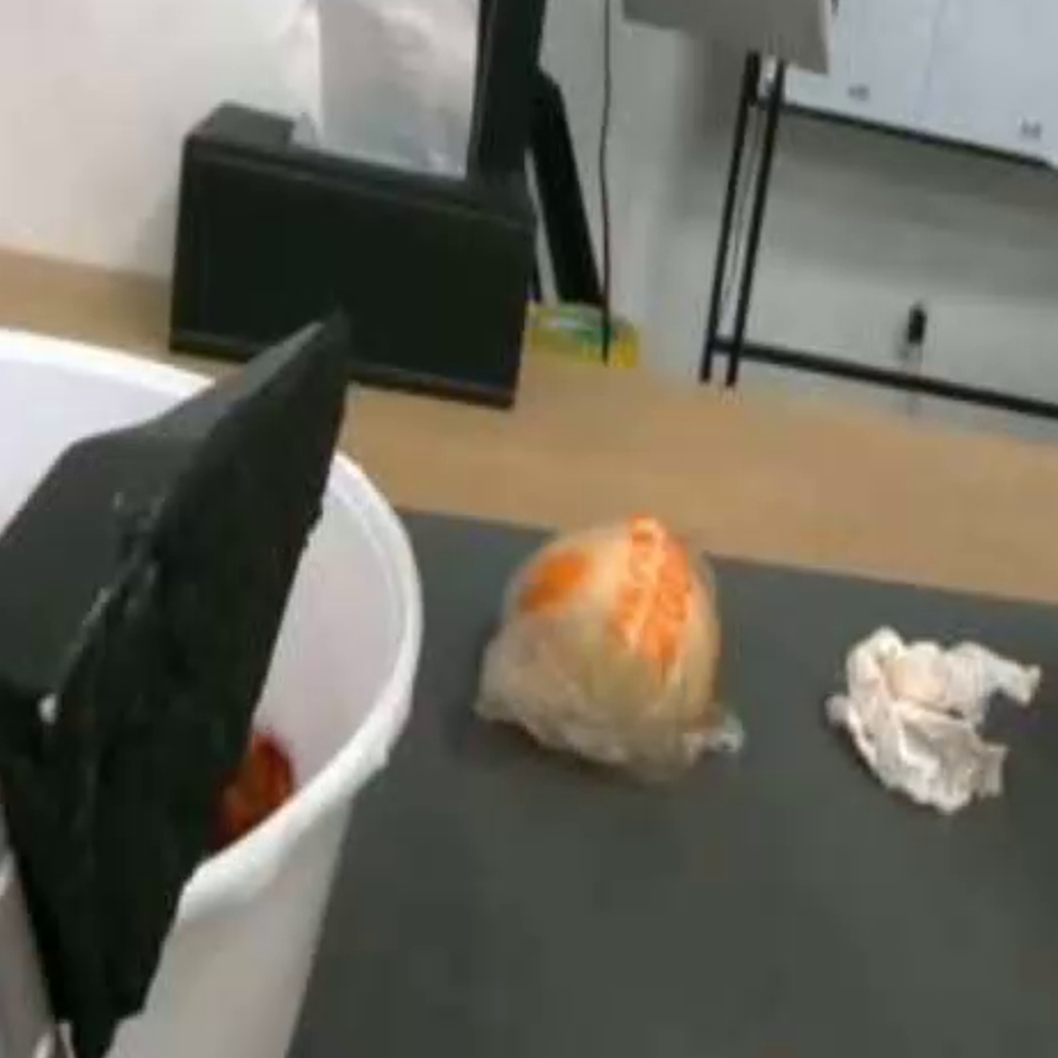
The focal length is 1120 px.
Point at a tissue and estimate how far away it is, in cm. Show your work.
Pixel: (926, 711)
Edges: (897, 793), (950, 644)
Size in the image = √((950 − 897)² + (793 − 644)²) = 158 px
Physical size ≈ 6.1 cm
Distance from the camera = focal length × physical size ÷ size in the image = 1120 × 6.1 ÷ 158 = 43.2 cm
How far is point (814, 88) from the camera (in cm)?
298.4
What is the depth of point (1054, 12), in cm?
307.2
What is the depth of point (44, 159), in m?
0.699
